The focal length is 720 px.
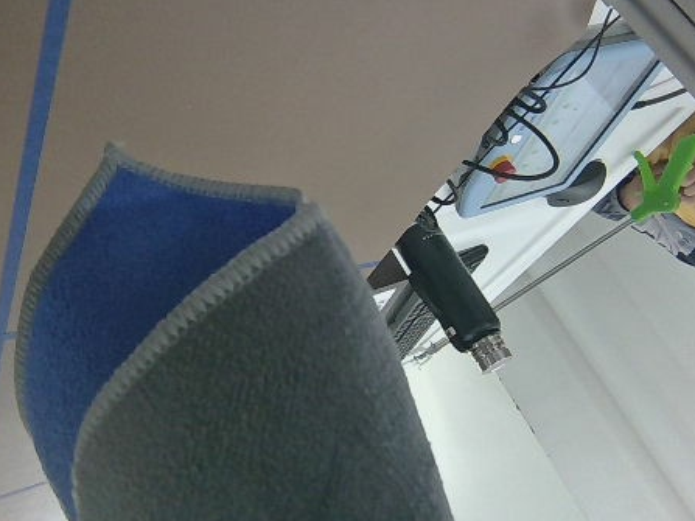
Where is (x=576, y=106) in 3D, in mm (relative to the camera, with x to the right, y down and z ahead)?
(280, -189, 895)

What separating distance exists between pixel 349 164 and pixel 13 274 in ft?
0.872

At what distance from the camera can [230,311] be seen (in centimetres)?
15.8

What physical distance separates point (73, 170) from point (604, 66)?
2.098 feet

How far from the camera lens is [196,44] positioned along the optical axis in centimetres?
40.0

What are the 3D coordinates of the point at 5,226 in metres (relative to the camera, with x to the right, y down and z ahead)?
(-0.215, -0.021, 0.450)

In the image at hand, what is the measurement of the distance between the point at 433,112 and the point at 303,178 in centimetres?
11.8

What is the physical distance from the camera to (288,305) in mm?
162

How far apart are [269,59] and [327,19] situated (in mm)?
42

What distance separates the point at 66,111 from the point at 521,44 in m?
0.345

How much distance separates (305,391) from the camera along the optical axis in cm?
16.0

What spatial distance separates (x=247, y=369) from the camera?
0.158m

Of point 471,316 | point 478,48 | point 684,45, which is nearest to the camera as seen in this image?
point 684,45

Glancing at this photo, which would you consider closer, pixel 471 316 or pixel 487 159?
pixel 487 159

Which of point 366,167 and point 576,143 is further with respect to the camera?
point 576,143

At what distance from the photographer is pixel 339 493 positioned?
6.24 inches

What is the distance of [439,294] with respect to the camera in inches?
39.25

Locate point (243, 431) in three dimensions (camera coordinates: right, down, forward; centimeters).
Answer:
(-2.3, 3.7, 15.7)

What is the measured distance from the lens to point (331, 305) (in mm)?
165

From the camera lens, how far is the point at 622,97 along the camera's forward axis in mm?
940

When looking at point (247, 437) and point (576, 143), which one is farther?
point (576, 143)

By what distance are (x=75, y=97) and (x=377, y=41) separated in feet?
0.642

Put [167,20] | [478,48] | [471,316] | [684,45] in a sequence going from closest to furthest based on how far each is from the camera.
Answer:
[167,20], [684,45], [478,48], [471,316]
